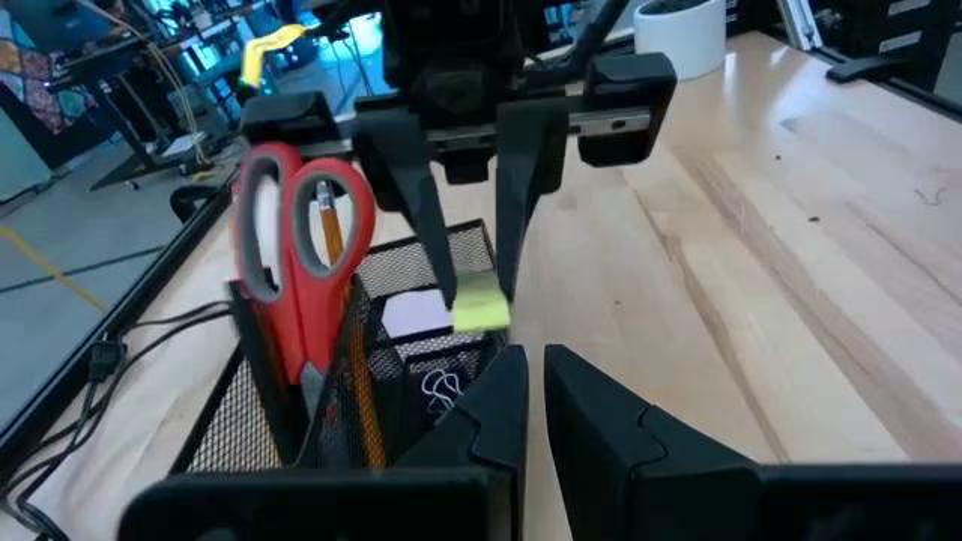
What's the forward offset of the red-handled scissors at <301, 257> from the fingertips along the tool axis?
8.7 cm
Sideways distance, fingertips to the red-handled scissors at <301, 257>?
Left by 8.3 cm
